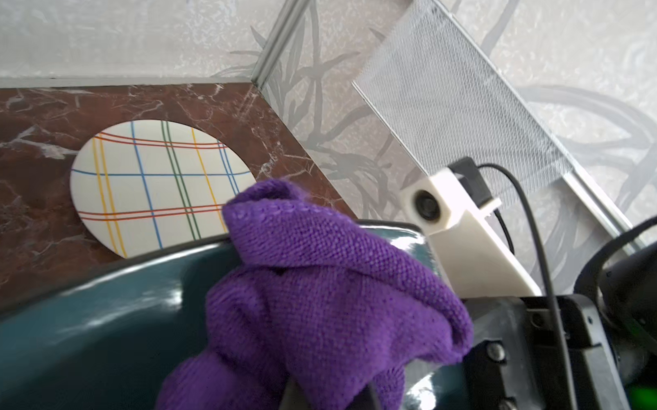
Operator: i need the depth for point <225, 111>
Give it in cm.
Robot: 57.9 cm
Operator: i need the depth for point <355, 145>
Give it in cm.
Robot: 69.1 cm
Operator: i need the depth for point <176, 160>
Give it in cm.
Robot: 44.3 cm
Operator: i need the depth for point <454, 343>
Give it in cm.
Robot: 8.3 cm
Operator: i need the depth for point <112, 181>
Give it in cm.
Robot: 36.6 cm
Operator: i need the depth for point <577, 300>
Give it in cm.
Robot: 12.4 cm
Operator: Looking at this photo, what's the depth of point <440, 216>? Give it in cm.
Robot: 16.2 cm
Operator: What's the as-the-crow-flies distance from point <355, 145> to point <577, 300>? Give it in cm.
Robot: 59.6 cm
